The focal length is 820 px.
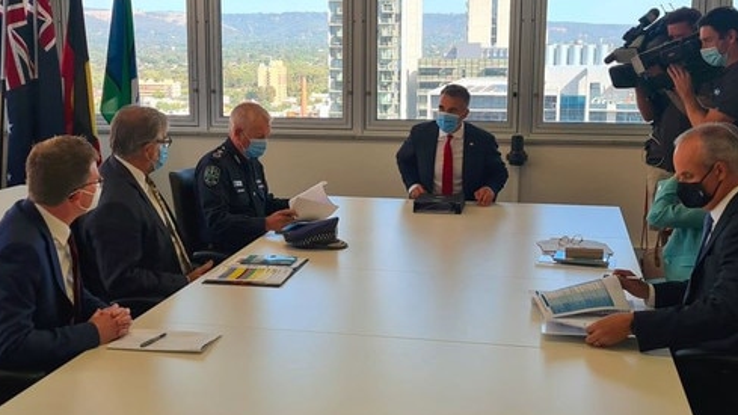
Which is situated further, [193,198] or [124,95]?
[124,95]

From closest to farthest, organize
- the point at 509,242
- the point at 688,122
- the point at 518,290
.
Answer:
the point at 518,290, the point at 509,242, the point at 688,122

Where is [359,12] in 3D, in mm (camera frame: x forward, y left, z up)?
(5949, 66, 1416)

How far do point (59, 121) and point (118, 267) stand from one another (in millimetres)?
3288

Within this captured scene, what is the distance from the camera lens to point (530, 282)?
2779mm

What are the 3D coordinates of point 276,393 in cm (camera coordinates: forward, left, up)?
(183, 20, -41)

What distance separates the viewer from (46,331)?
2.04 m

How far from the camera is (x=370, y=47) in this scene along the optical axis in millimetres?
5982

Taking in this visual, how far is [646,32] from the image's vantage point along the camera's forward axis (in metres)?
4.44

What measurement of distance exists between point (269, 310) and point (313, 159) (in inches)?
146

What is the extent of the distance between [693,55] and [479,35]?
7.29 ft

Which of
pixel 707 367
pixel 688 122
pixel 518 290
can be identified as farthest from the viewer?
pixel 688 122

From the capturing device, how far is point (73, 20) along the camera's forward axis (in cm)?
569

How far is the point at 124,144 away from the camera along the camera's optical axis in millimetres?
2805

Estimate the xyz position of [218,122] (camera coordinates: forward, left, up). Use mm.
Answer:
(6251, 1158, 648)

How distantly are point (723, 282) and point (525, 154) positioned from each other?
355 centimetres

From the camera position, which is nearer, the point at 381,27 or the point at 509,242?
the point at 509,242

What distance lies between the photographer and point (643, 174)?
569 centimetres

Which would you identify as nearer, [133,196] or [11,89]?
[133,196]

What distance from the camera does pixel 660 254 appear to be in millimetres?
3674

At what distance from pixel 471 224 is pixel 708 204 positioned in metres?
1.43

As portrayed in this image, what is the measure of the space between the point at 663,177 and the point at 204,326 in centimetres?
310

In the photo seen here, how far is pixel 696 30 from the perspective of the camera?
4.09m
